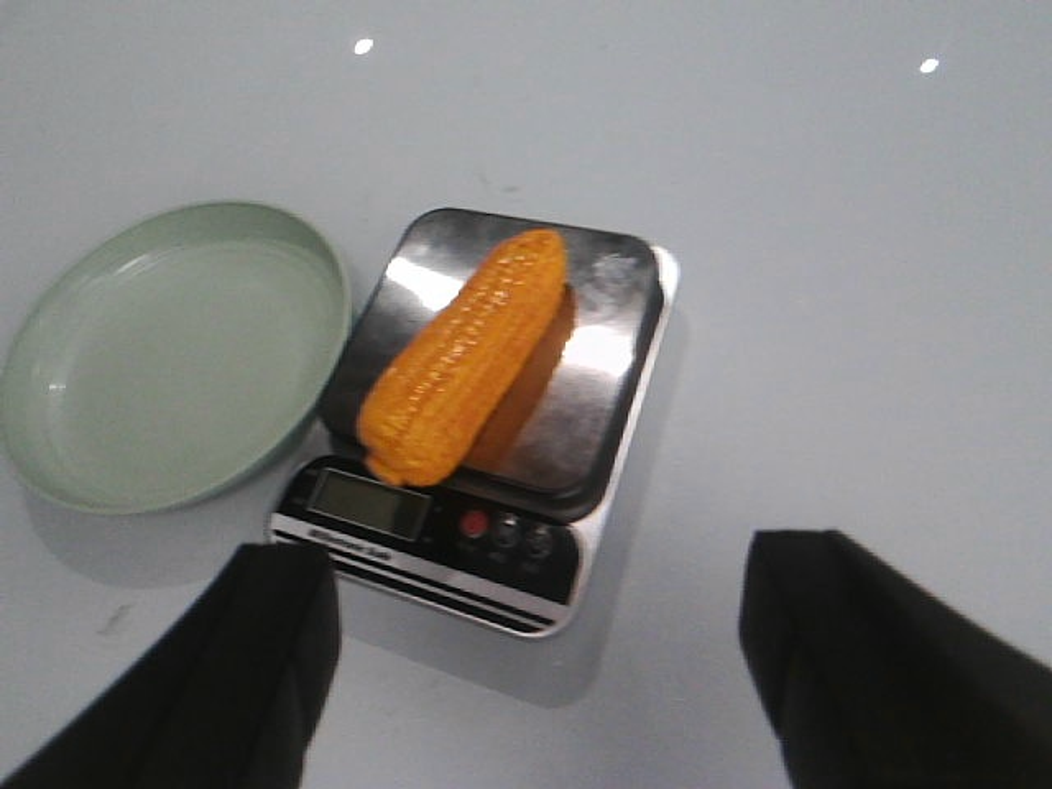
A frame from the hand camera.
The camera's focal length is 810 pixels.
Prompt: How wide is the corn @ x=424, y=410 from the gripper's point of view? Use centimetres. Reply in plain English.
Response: For the corn @ x=424, y=410, the width is 4.3 cm.

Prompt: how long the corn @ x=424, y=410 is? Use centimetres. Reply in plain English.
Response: The actual length of the corn @ x=424, y=410 is close to 13.1 cm.

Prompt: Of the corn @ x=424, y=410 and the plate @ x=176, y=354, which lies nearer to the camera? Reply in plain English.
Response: In the depth comparison of the corn @ x=424, y=410 and the plate @ x=176, y=354, the closer one is the corn.

